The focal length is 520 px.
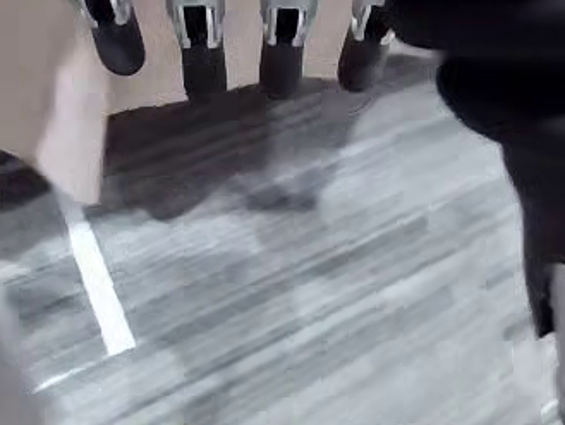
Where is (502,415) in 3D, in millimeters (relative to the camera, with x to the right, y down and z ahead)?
(284, 259, 683)

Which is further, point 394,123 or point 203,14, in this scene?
point 394,123

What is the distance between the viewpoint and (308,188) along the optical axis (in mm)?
639

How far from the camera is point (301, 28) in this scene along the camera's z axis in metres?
0.156

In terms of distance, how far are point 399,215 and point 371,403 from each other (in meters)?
0.228

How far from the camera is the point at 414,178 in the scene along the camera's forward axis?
681 mm

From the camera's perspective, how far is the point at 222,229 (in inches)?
23.79

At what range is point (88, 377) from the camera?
21.68 inches

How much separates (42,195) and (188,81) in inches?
16.78

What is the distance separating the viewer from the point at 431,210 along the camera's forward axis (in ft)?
2.240

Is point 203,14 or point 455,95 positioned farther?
point 203,14

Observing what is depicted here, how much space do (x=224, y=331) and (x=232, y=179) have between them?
0.170 m

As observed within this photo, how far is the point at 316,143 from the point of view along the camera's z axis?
2.124 ft

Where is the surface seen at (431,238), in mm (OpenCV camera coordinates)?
(197, 33, 679)

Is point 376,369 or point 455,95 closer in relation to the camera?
point 455,95

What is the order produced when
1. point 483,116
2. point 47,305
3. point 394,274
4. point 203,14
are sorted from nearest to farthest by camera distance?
point 483,116 < point 203,14 < point 47,305 < point 394,274

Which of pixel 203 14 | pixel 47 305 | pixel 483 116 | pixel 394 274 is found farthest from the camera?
pixel 394 274

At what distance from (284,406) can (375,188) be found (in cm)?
28.0

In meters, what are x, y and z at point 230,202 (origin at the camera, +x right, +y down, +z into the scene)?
(-0.060, -0.013, 0.610)

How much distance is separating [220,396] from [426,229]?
1.060ft

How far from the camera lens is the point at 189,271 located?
59.0cm

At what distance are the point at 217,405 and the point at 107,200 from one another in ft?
0.821

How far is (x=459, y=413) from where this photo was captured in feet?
2.187
